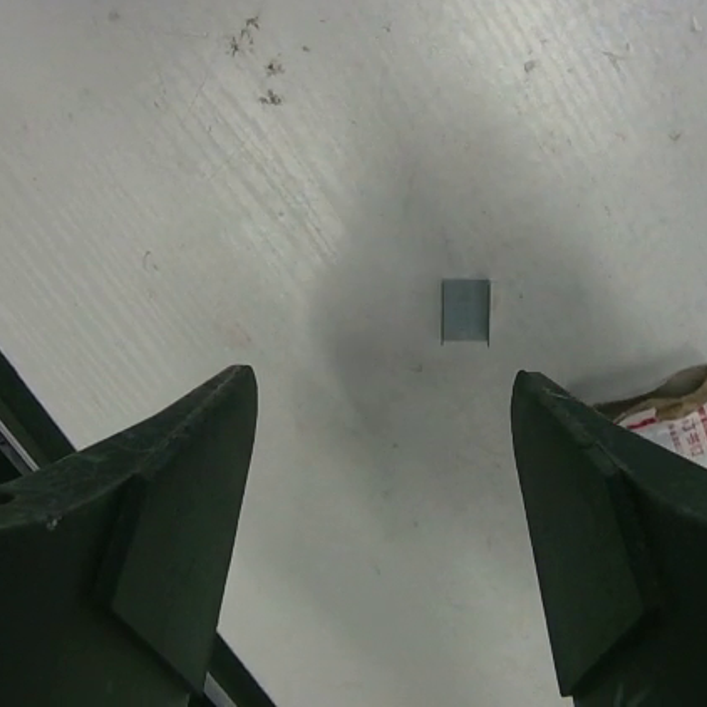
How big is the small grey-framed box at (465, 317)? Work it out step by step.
Actual size ≈ 1.7 cm
Edges: (465, 278), (465, 340)
Apparent size = 340 − 278 = 62 px
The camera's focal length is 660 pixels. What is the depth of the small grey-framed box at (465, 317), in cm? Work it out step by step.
Distance = focal length × actual size / apparent size = 660 × 1.7 / 62 = 18.1 cm
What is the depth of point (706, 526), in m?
0.06
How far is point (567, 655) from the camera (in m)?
0.10
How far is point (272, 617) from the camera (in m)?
0.21
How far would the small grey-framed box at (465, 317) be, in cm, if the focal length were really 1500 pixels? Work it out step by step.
Distance = focal length × actual size / apparent size = 1500 × 1.7 / 62 = 41.1 cm
